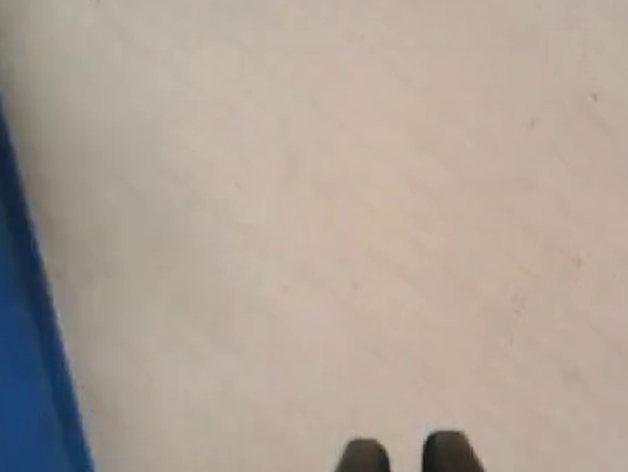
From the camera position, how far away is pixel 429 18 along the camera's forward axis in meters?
0.160

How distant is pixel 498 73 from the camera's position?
0.156 meters

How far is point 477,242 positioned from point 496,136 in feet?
0.065

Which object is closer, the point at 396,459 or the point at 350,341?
the point at 396,459

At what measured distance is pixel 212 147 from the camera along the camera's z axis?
161mm

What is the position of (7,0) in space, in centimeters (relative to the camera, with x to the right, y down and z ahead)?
(-5.8, -4.5, 17.3)

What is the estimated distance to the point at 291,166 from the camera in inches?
6.24

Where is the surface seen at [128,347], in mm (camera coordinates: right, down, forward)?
(-33, 20, 157)

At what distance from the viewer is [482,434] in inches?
5.71

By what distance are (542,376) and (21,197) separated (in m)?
0.101

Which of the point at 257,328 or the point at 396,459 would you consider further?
the point at 257,328

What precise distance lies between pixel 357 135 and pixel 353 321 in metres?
0.035

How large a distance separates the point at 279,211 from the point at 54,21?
58mm

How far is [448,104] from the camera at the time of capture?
15.7 cm

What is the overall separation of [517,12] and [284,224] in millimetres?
59

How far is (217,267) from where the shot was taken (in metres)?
0.157

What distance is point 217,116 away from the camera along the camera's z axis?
0.162 metres

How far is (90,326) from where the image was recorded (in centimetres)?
15.8

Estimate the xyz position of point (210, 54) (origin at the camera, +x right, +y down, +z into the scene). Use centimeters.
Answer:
(-1.9, -3.4, 16.5)

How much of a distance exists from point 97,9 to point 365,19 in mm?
51
